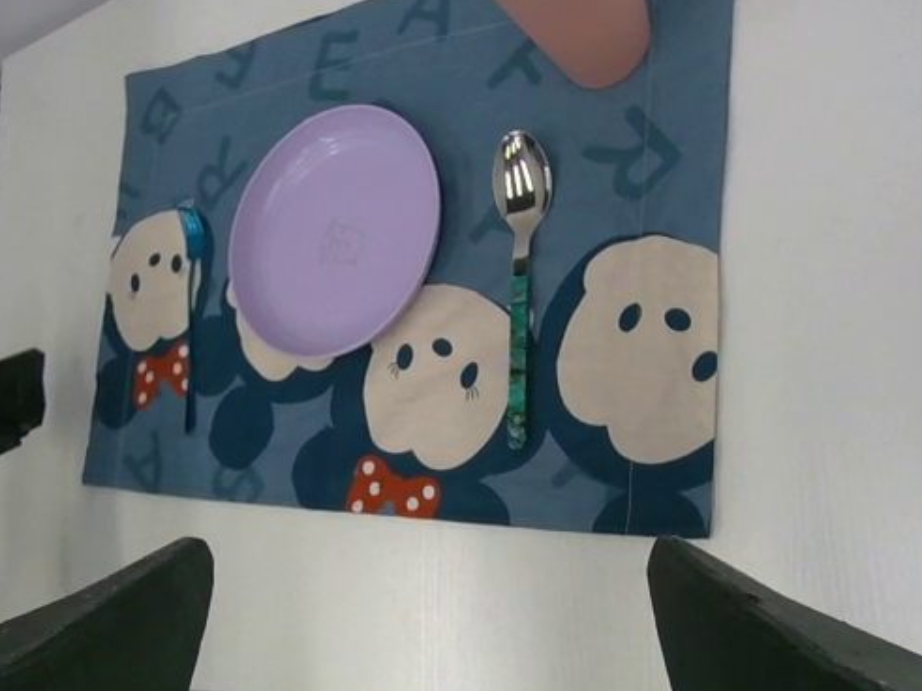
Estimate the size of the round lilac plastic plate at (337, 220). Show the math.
Actual span ~ 20.1 cm
Edges: (294, 356), (377, 107)
Apparent span = sqrt((377 - 294)**2 + (356 - 107)**2) = 262 px
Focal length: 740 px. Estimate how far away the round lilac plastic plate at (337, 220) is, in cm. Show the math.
Depth = focal length * actual span / apparent span = 740 * 20.1 / 262 = 56.8 cm
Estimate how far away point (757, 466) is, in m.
0.42
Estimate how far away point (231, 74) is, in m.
0.67
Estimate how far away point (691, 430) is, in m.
0.44
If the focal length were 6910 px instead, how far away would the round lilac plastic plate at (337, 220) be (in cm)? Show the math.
Depth = focal length * actual span / apparent span = 6910 * 20.1 / 262 = 530.1 cm
